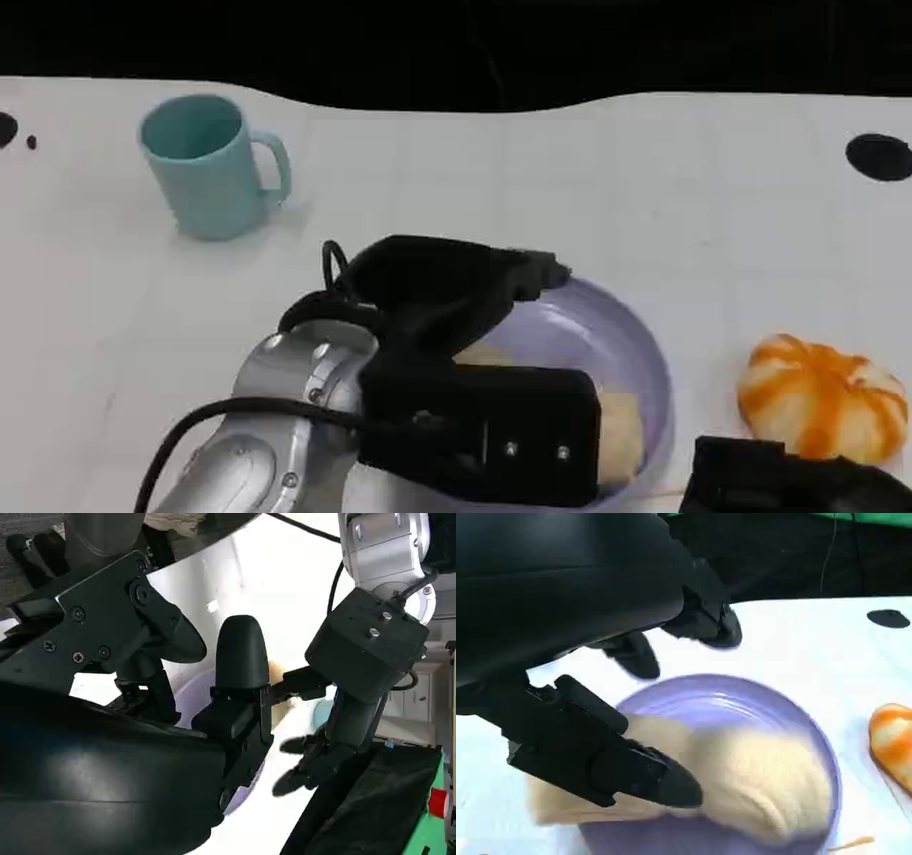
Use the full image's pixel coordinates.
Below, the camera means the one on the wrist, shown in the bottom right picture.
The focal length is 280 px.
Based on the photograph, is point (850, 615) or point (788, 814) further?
point (850, 615)

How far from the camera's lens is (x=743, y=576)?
772 millimetres

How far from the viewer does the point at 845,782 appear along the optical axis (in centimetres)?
22.4

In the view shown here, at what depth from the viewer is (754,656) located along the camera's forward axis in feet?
1.209

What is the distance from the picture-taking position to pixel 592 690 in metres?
0.332

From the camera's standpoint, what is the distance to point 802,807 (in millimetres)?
164

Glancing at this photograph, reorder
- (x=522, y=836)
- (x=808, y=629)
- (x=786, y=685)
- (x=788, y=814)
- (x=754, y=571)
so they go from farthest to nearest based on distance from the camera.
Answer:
(x=754, y=571)
(x=808, y=629)
(x=786, y=685)
(x=522, y=836)
(x=788, y=814)

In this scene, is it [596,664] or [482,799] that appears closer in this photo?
[482,799]

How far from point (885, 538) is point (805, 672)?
1.984ft

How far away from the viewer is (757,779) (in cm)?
16.4

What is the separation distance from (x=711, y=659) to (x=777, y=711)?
0.410 ft

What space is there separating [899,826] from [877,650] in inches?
9.53

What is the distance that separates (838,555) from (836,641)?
47.1cm

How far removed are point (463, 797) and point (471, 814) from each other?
23mm

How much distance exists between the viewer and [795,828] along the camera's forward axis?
0.535ft

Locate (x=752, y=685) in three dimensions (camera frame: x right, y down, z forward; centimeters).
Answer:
(6.8, 0.0, 29.5)

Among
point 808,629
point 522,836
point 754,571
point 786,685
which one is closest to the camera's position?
point 522,836

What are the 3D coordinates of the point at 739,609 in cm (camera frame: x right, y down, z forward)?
(8.7, -12.8, 47.5)

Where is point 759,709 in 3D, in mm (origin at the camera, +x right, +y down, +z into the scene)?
(73, 24, 284)

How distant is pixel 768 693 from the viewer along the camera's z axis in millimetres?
285

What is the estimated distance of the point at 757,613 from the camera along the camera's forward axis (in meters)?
0.461

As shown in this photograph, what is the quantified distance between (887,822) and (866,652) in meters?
0.232
